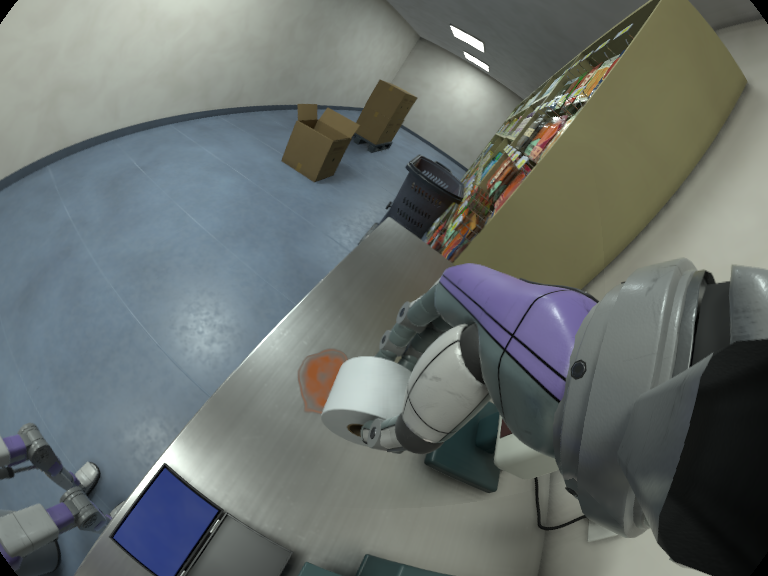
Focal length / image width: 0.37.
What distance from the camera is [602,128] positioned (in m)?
0.442

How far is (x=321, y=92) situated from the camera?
3.994 metres

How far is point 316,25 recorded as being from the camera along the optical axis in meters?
2.554

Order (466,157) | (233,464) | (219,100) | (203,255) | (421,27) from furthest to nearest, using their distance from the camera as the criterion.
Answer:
(466,157)
(421,27)
(219,100)
(203,255)
(233,464)

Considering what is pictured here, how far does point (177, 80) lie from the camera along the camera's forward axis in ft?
5.458

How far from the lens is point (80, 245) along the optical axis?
2.955 feet

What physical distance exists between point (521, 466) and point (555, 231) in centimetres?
59.3

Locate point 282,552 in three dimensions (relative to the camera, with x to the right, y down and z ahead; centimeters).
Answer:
(-9.2, 24.1, 16.2)

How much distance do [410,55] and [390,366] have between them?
7.801 metres

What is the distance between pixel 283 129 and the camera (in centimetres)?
300.7

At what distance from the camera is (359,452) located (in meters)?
0.291

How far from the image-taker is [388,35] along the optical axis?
4005 millimetres

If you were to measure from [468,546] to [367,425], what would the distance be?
308 millimetres

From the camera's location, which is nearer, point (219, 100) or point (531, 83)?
point (219, 100)

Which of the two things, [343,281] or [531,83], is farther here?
[531,83]

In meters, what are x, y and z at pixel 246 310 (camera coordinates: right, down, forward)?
(-0.704, 0.115, 1.318)

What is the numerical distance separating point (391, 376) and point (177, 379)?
1.197 m

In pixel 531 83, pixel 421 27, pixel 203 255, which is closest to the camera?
pixel 203 255

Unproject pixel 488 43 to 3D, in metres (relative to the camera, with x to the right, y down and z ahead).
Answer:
(1.544, -3.614, 2.831)

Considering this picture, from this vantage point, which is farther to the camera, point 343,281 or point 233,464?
point 343,281

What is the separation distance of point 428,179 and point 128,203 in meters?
1.990

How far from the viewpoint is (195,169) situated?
5.795 ft

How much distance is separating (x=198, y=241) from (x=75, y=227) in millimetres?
900
